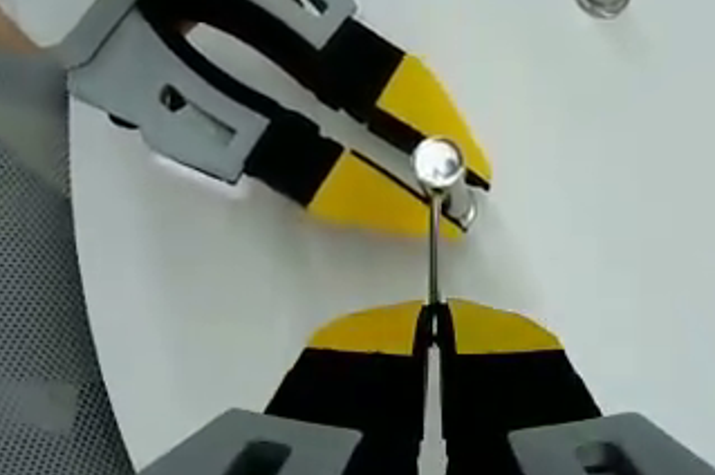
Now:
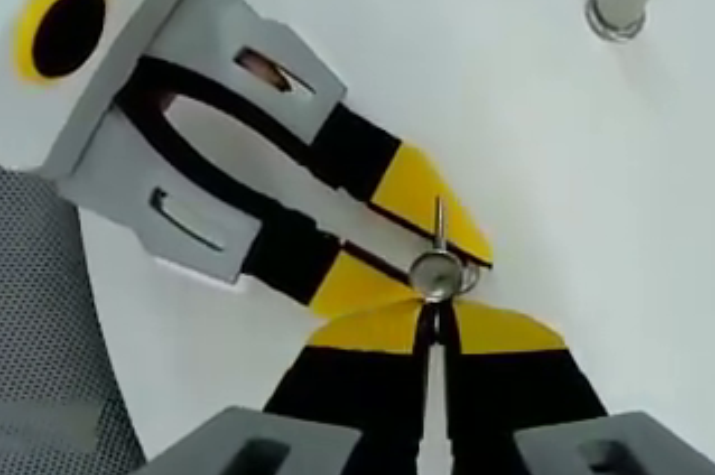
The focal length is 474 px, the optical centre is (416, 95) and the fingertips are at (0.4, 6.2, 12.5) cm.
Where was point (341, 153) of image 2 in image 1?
[348, 65]
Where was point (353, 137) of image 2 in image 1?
[360, 48]
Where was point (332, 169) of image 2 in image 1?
[337, 83]
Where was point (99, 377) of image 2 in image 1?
[74, 340]
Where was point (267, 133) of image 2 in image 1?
[276, 48]
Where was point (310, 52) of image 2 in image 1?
out of view
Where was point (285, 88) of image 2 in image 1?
[299, 4]
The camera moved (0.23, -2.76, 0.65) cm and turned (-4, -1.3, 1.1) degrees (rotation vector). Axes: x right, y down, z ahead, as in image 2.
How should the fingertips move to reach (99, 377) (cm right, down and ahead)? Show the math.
In image 1: (74, 340)
Lens distortion: too large to triangulate
Depth by eye ~ 19.2 cm
Right of the camera ~ -18.4 cm
Down from the camera ~ 16.4 cm
Offset = (right, down, depth) - fingertips = (-18.4, 16.4, 19.2) - (0.4, 6.2, 12.5) = (-18.8, 10.2, 6.7) cm
Is that point where the fingertips would close? no
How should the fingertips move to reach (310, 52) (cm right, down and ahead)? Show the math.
In image 1: out of view, so can't triangulate
Depth by eye ~ 13.7 cm
Right of the camera = (x - centre x) * depth / focal length = (310 - 416) * 13.7 / 474 = -3.1 cm
Down from the camera = (y - centre y) * depth / focal length = (52 - 95) * 13.7 / 474 = -1.2 cm
Offset = (right, down, depth) - fingertips = (-3.1, -1.2, 13.7) - (0.4, 6.2, 12.5) = (-3.5, -7.4, 1.2) cm
Is that point where the fingertips would close? no
